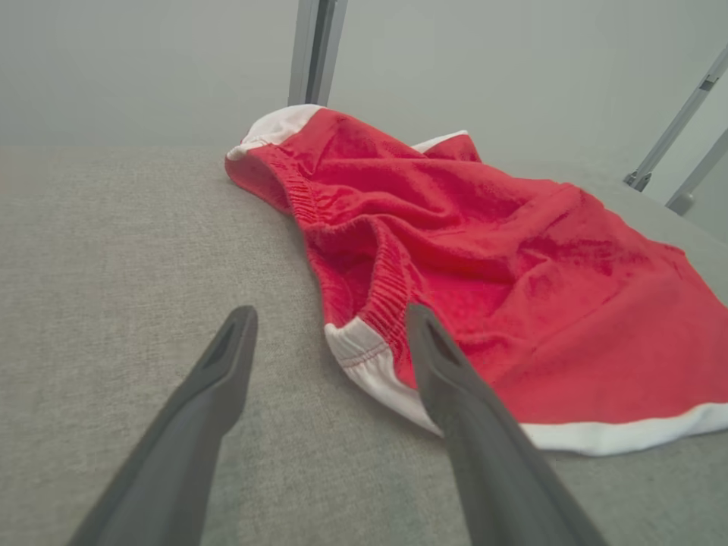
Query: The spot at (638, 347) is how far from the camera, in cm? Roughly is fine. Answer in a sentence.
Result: Seen from the camera, the spot at (638, 347) lies at a depth of 20 cm.
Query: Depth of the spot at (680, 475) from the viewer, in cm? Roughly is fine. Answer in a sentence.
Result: In this image, the depth of the spot at (680, 475) is roughly 16 cm.
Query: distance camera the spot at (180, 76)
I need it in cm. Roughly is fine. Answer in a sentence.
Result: The distance from the camera to the spot at (180, 76) is 49 cm.
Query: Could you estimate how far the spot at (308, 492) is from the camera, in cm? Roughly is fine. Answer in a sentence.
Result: In camera coordinates, the spot at (308, 492) has a depth of 11 cm.
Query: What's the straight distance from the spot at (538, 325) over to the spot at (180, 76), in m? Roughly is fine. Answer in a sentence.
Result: The direct distance between the spot at (538, 325) and the spot at (180, 76) works out to 0.53 m.
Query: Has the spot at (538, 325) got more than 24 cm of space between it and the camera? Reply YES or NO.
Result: NO
